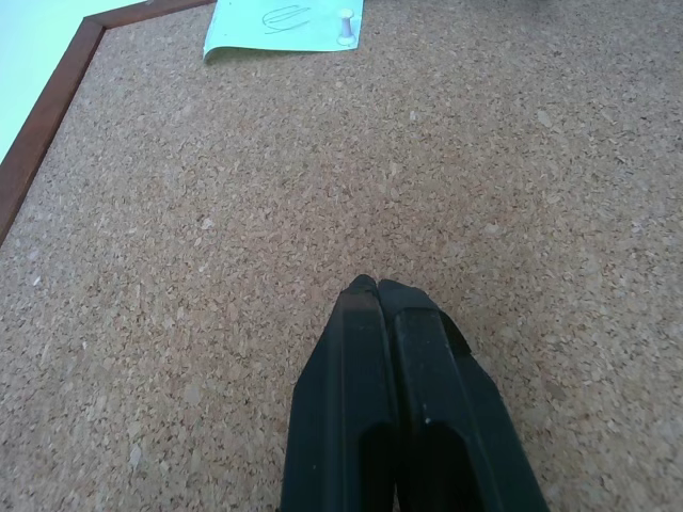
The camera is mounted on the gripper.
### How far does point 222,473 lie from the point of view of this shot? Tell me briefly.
The estimated depth of point 222,473 from the camera is 9.3cm.

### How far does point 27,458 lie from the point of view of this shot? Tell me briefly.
The estimated depth of point 27,458 from the camera is 10.4cm.

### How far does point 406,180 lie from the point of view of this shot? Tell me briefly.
The estimated depth of point 406,180 from the camera is 13.0cm.

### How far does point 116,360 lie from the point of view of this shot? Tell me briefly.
The estimated depth of point 116,360 from the camera is 11.4cm.

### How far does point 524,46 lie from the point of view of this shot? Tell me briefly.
The estimated depth of point 524,46 from the camera is 15.5cm.

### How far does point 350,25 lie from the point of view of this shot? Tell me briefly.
The estimated depth of point 350,25 from the camera is 18.6cm.

